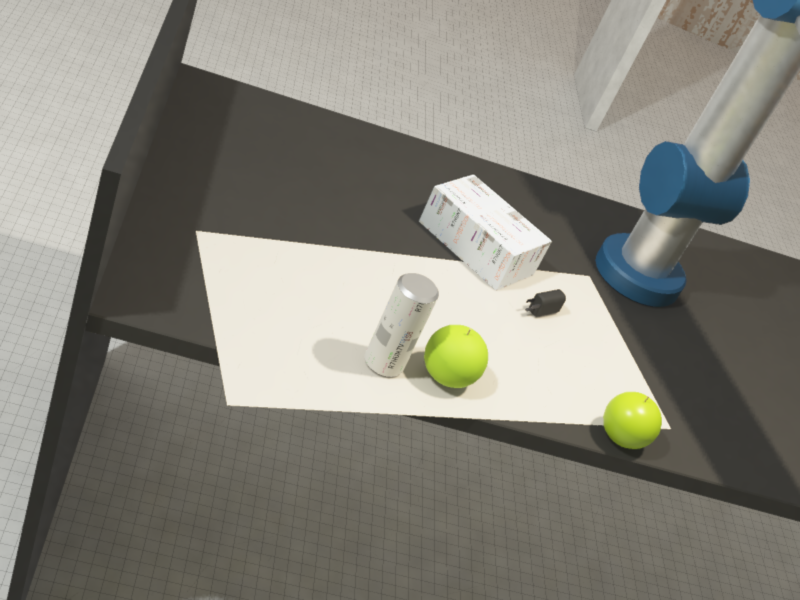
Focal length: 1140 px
How far away does the plug at <546, 302> sit from the point where this was shot (feet)? Answer in a sentence.
=> That's 5.3 feet.
Which has more distance from the camera: the spot at pixel <30, 56> or the can at <401, 324>? Tell me briefly.
=> the spot at pixel <30, 56>
Give an estimate of the distance between the plug at <546, 302> and the box at <484, 231>. Measure in feet. Tell me briefly.
=> ~0.4 feet
Does the spot at pixel <275, 526> lie farther from the camera than the box at <484, 231>?
=> yes
Compute the depth of the spot at pixel <454, 201> in camera coordinates. Measure in feet. Tell me briefly.
=> 5.4 feet, roughly.
